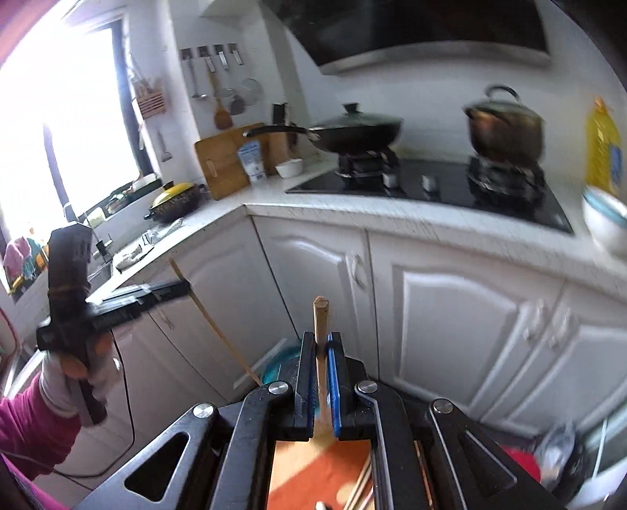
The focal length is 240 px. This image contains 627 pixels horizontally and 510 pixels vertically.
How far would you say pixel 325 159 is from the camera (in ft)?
3.62

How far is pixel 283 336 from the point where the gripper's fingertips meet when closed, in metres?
1.01

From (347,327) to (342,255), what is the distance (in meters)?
0.30

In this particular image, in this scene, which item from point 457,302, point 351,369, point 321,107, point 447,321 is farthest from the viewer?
point 321,107

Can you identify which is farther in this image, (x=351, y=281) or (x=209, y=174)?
(x=209, y=174)

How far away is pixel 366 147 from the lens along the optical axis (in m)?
0.62

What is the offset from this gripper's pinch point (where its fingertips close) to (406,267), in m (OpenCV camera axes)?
(0.199, -0.061, 0.374)

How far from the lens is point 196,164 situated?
0.97m

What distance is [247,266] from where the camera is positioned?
0.85m

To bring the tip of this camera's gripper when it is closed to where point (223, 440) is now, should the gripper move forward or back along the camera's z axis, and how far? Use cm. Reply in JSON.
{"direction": "back", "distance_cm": 7.1}

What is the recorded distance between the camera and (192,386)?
0.78 m

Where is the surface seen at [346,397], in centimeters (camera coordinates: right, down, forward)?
(1.0, 3.9, 7.1)

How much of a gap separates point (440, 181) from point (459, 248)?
238mm

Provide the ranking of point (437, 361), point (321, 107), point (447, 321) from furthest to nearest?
point (321, 107)
point (437, 361)
point (447, 321)

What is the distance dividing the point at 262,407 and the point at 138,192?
1280mm

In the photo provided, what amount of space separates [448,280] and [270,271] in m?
0.67

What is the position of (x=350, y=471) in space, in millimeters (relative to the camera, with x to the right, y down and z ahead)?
(57, 317, 301)

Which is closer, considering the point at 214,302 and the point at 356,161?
the point at 356,161

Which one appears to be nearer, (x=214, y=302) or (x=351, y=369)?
(x=351, y=369)

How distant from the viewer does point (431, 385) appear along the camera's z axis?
685mm

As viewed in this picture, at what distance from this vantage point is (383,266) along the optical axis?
1.803 ft

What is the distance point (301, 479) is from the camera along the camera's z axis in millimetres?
303

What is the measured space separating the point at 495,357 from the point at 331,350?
1.909 feet

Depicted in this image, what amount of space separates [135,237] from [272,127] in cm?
86.1

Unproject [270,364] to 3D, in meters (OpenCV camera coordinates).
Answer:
(-0.208, 0.400, 1.061)

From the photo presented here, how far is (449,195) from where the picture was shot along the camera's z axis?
43.7cm

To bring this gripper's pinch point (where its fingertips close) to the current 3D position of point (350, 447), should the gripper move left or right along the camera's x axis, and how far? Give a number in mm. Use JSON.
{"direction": "right", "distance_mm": 59}
